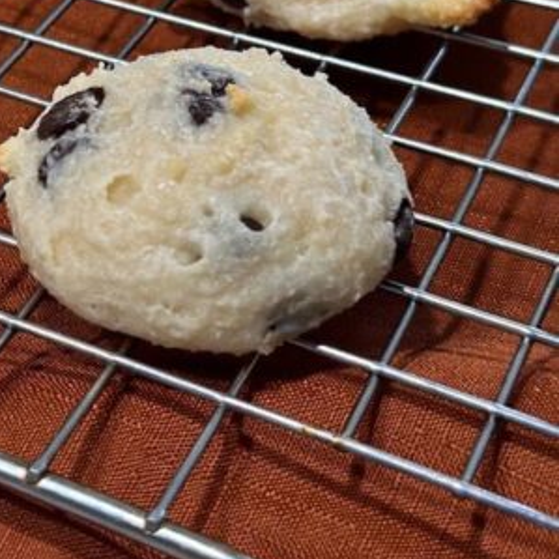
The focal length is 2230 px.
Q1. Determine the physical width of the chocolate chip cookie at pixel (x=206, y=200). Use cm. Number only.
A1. 5.6

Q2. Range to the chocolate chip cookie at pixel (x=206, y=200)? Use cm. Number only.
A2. 30.6

